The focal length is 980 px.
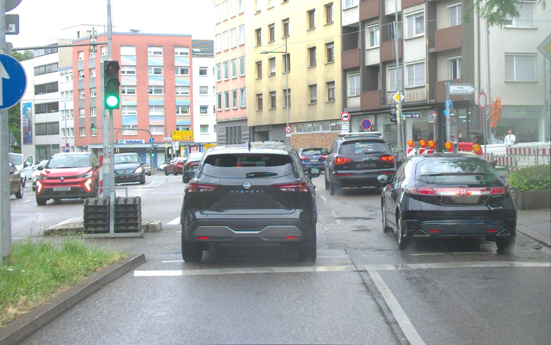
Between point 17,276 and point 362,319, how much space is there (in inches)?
132

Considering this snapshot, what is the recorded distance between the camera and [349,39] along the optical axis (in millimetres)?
68226

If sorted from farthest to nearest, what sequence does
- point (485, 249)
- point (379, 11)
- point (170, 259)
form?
1. point (379, 11)
2. point (485, 249)
3. point (170, 259)

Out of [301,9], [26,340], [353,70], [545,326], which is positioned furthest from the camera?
[301,9]

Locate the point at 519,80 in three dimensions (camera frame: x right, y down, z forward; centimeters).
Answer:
(1345, -479, 5370)

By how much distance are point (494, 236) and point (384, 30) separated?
51.0 m

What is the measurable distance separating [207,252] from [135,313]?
339 cm

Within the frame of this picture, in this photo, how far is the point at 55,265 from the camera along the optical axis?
10.8 meters

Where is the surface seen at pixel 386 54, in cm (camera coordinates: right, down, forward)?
(724, -730, 6326)

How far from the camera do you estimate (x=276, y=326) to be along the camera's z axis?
858cm

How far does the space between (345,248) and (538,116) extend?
4710 centimetres

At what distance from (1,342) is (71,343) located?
0.69m

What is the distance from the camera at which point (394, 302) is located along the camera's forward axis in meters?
10.0

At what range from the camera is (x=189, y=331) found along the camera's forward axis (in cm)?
830

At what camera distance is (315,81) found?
7421cm

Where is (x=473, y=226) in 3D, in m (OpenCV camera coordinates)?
(2.85, 0.81, 14.03)

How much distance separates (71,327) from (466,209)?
7.28 metres

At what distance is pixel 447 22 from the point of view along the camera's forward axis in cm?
5632

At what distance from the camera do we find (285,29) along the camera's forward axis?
7988cm

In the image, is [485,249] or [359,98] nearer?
[485,249]

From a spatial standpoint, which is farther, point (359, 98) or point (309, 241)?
point (359, 98)

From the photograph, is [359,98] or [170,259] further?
[359,98]

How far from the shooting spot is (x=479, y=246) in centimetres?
1406
